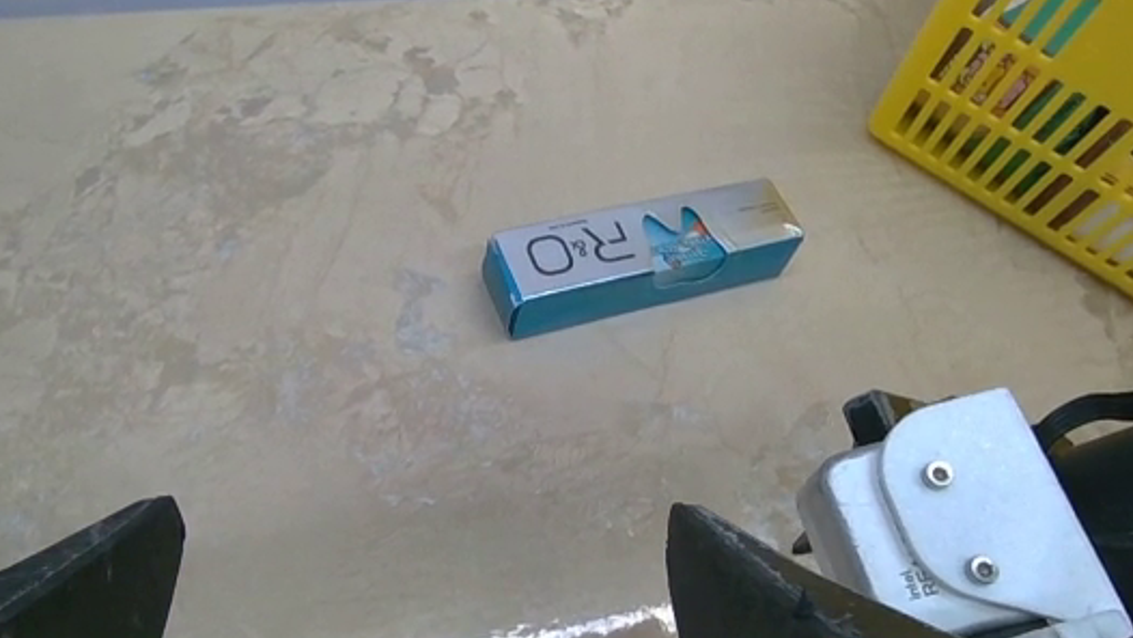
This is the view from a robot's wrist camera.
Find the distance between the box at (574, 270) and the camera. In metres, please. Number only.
0.467

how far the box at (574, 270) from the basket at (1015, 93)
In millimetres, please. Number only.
310

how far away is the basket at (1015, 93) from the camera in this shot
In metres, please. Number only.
0.517

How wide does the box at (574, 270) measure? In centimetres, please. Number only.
5.9

